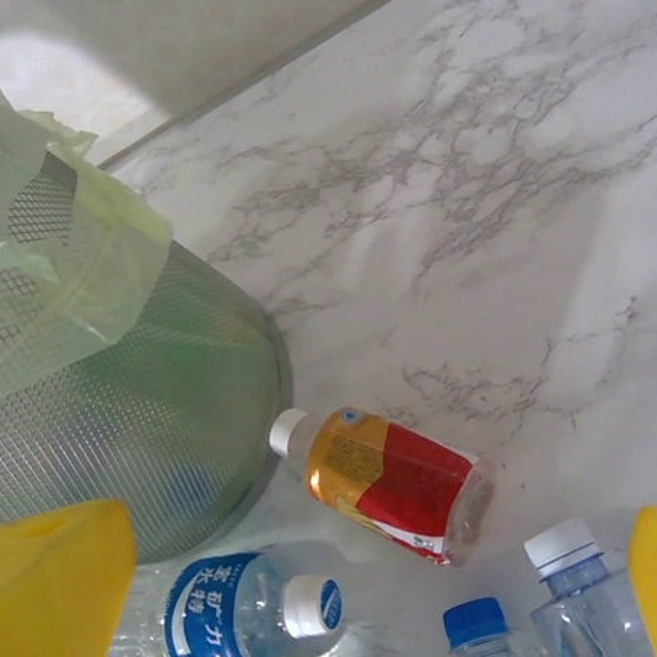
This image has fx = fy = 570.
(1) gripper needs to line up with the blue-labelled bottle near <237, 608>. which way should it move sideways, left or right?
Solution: left
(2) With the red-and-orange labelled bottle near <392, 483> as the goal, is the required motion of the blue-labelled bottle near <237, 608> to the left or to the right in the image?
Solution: right
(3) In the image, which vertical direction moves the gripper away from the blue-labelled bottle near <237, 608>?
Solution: up
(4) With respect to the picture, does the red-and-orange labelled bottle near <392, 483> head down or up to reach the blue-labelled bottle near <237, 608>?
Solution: down
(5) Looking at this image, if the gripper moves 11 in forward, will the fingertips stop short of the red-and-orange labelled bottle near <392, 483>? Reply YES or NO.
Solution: NO
